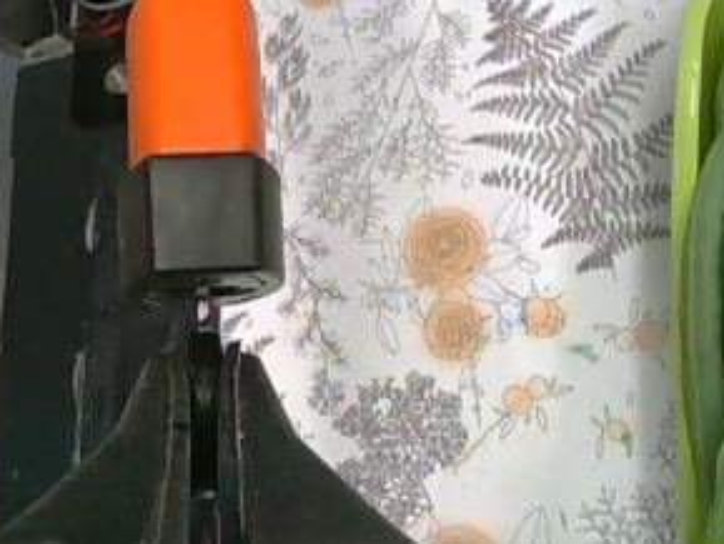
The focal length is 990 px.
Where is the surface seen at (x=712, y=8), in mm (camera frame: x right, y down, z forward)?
(131, -100, 391)

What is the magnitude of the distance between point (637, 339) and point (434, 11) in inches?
7.89

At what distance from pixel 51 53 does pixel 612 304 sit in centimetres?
36.3

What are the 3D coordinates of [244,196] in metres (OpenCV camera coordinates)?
(-0.015, -0.010, 0.126)

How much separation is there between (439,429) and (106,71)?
0.287m

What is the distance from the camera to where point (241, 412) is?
0.116m

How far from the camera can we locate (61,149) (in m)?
0.557

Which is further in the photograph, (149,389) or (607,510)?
(607,510)

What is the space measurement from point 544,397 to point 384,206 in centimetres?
12.0

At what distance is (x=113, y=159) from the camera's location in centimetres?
54.2

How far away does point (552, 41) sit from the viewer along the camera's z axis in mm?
494

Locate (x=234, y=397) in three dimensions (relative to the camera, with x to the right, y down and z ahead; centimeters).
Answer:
(-1.6, 1.6, 12.2)

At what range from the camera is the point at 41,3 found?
23.64 inches

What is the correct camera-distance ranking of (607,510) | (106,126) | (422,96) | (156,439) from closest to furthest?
(156,439)
(607,510)
(422,96)
(106,126)

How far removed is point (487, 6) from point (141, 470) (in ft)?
1.480

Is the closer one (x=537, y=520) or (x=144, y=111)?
(x=144, y=111)

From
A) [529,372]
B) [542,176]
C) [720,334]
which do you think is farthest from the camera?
[542,176]

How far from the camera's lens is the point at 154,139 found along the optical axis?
0.126 meters

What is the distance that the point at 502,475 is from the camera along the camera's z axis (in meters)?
0.427

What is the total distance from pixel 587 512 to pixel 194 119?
32.9cm

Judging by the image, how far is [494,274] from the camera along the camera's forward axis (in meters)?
0.460

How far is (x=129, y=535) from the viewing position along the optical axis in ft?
0.264

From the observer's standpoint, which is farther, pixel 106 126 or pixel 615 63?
pixel 106 126
